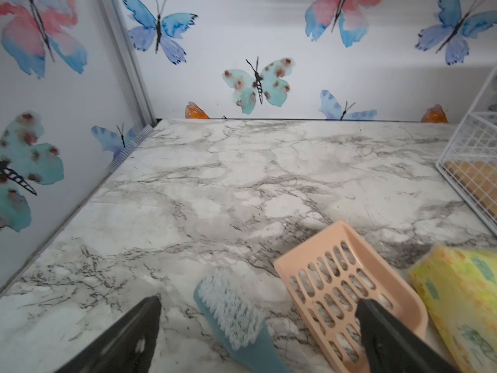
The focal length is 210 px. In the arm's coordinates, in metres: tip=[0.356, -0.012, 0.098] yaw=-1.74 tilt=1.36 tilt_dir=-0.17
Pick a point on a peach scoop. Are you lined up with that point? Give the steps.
Peach scoop: at (336, 278)
Going straight down, the gripper lands at: (257, 366)
Error right in the image: about 0.073 m
Error up in the image: about 0.060 m
Image right, in the arm's axes = (cos(yaw), sin(yaw)) = (cos(-1.74), sin(-1.74)) = (-0.168, -0.986)
Image up, in the arm's axes = (-sin(yaw), cos(yaw)) = (0.986, -0.168)
Move = error right * image right + error up * image up = 0.073 * (-0.168, -0.986) + 0.060 * (0.986, -0.168) = (0.047, -0.082) m
New position = tip + move = (0.356, -0.012) + (0.047, -0.082) = (0.403, -0.094) m
Length of the move = sqrt(0.047^2 + (-0.082)^2) = 0.095 m
Lined up (within 0.02 m)? 0.095 >= 0.02, so no
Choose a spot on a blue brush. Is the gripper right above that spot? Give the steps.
Blue brush: at (230, 306)
Going straight down, the gripper lands at: (257, 366)
Error right in the image: about -0.022 m
Error up in the image: about 0.037 m
Image right, in the arm's axes = (cos(yaw), sin(yaw)) = (cos(-1.74), sin(-1.74)) = (-0.168, -0.986)
Image up, in the arm's axes = (-sin(yaw), cos(yaw)) = (0.986, -0.168)
Move = error right * image right + error up * image up = -0.022 * (-0.168, -0.986) + 0.037 * (0.986, -0.168) = (0.040, 0.015) m
New position = tip + move = (0.356, -0.012) + (0.040, 0.015) = (0.396, 0.003) m
Length of the move = sqrt(0.040^2 + 0.015^2) = 0.043 m
Lined up (within 0.02 m)? 0.043 >= 0.02, so no
